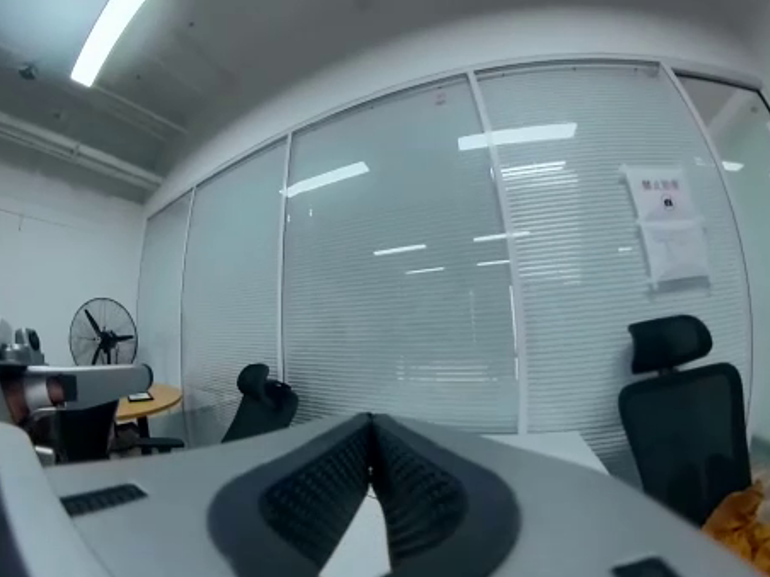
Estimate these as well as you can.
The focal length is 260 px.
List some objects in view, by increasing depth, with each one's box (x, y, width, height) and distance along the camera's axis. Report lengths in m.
- ceiling light: [458, 123, 120, 28], 0.873 m
- black office chair: [221, 364, 77, 79], 0.951 m
- ceiling light: [283, 162, 87, 35], 1.242 m

